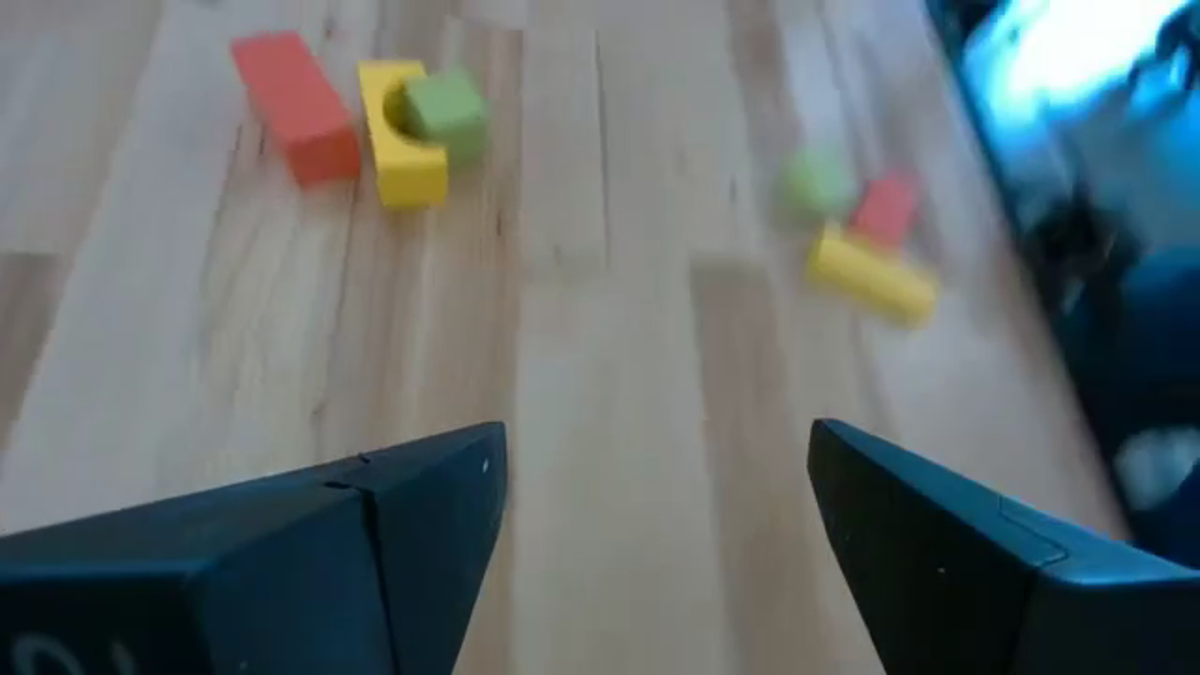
In the image, the yellow block seen at [893, 287] is, relative to the red block seen at [297, 104], on the right.
from the camera's view, the yellow block seen at [893, 287] is, relative to the green block seen at [443, 102], on the right.
The way the red block seen at [297, 104] must go, vertically in the frame, to land at the yellow block seen at [893, 287] is down.
For the yellow block seen at [893, 287] versus the green block seen at [443, 102] in the camera frame, the vertical direction is down.
